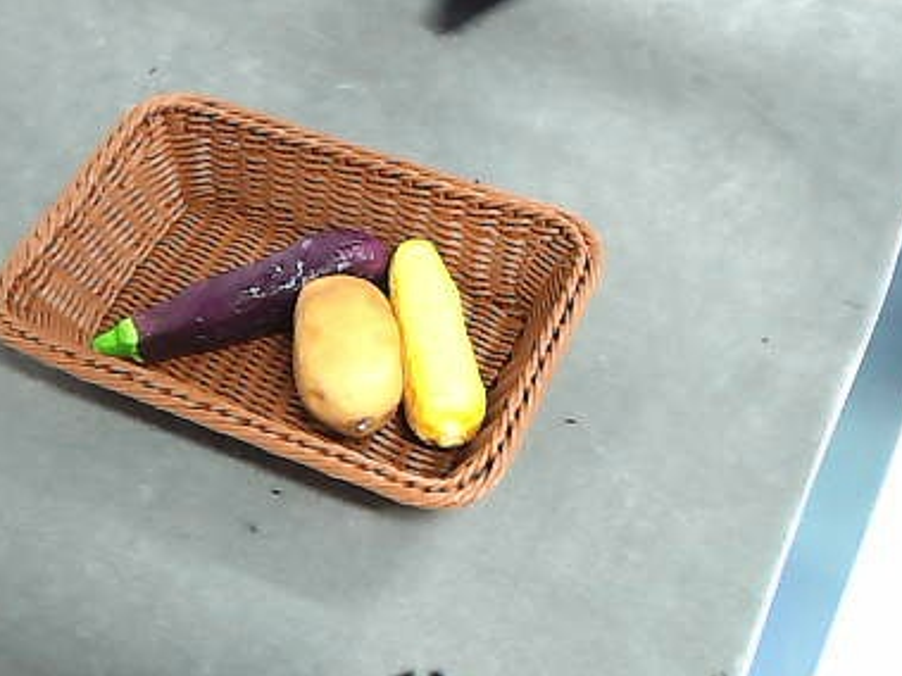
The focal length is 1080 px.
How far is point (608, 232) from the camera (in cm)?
66.2
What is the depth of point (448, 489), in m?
0.509
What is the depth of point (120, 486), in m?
0.581
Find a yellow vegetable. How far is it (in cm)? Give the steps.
Position in the image: (439, 339)
Edges: (400, 348), (468, 338)
Span in the image = sqrt((468 - 400)^2 + (348 - 338)^2) = 69 px
Real span: about 3.7 cm
Depth = focal length * real span / span in the image = 1080 * 3.7 / 69 = 57.9 cm
